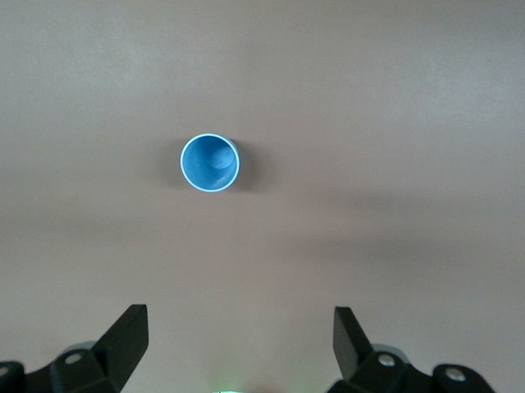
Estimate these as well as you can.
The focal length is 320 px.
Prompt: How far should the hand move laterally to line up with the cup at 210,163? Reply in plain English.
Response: 8 cm left, roughly.

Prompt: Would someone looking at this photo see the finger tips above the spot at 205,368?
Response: Yes.

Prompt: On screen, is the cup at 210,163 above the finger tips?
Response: Yes.

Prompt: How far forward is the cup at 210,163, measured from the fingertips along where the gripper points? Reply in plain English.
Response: 37 cm or so.

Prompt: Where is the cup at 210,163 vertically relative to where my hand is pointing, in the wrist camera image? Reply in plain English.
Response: A correction of 7 cm up.

